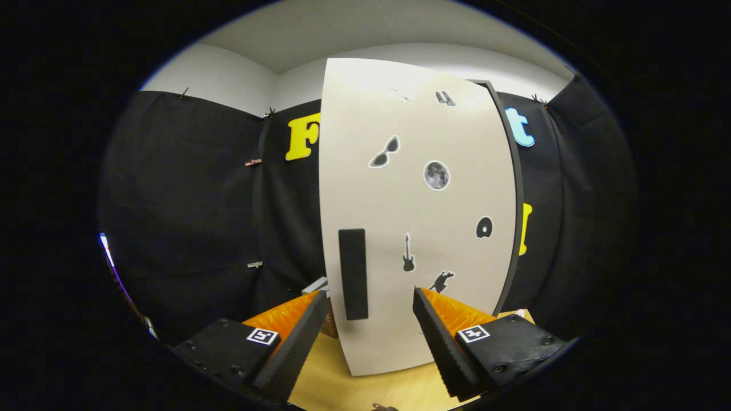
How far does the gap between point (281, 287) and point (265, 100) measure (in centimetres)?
146.0

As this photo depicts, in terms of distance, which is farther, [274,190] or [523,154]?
[274,190]

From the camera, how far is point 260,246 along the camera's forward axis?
36.79 inches

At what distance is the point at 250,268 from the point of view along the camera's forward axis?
860 millimetres

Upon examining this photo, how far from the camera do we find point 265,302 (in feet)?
2.872

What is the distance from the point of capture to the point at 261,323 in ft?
0.270

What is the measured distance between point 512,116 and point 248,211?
1556 millimetres

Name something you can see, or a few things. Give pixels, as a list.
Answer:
- cabinet door (422, 228)

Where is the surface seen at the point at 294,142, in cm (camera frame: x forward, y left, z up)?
(86.6, 40.1, 42.7)

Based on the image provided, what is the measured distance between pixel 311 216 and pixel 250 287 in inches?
24.50

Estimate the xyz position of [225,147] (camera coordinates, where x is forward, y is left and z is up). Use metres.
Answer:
(0.732, 0.793, 0.411)

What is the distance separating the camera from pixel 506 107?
2.056 feet

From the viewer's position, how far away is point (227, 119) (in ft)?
2.272

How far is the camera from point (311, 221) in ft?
2.868

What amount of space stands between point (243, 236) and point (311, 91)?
41.94 inches

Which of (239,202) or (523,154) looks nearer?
(523,154)

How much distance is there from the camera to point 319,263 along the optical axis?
0.884 meters
